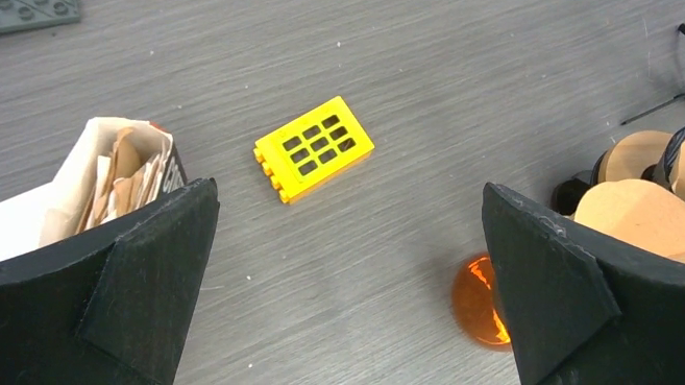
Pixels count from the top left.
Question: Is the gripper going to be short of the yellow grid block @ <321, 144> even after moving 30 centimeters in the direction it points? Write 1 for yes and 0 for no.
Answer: 0

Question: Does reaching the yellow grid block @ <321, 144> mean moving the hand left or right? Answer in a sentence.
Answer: Aligning the TCP with the yellow grid block @ <321, 144> requires a shift to the left.

